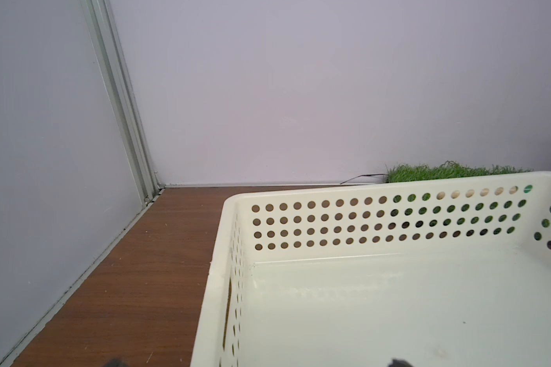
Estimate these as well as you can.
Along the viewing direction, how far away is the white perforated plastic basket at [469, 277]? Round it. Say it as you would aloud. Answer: Twenty-seven centimetres.
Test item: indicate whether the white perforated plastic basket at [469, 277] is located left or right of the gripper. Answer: Right.
